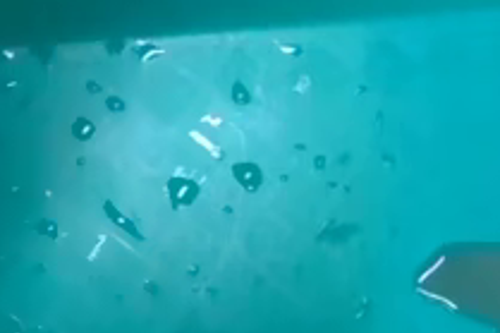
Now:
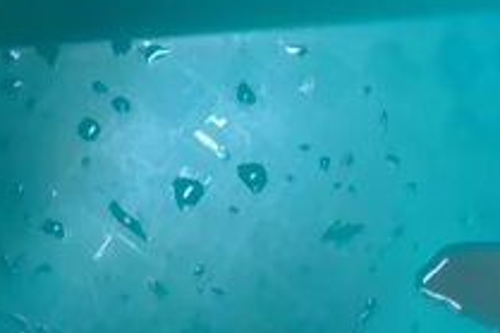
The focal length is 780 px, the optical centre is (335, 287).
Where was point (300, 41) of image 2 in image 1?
[294, 41]
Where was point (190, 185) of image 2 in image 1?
[184, 185]
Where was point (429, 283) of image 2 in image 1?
[425, 283]
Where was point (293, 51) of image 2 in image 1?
[288, 50]
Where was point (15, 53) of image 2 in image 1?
[9, 53]
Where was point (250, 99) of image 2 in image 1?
[244, 98]
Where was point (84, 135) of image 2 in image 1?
[78, 135]
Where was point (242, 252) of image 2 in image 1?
[237, 252]
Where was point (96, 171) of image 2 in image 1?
[91, 171]
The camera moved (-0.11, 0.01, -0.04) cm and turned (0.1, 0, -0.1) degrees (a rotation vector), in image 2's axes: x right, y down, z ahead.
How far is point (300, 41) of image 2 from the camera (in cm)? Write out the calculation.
Match in image 1: (294, 41)
Lens distortion: small
With the camera's turn undone = (294, 41) rotated by (-0.1, 0, 0.1) degrees = (294, 42)
Shift in x = 294 - 300 = -6 px, too small to triangulate
Depth by eye ≈ 17.5 cm
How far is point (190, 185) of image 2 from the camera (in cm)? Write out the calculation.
Match in image 1: (184, 185)
Lens distortion: small
With the camera's turn undone = (184, 185) rotated by (-0.1, 0, 0.1) degrees = (184, 186)
Shift in x = 184 - 190 = -6 px, too small to triangulate
Depth by eye ≈ 17.1 cm
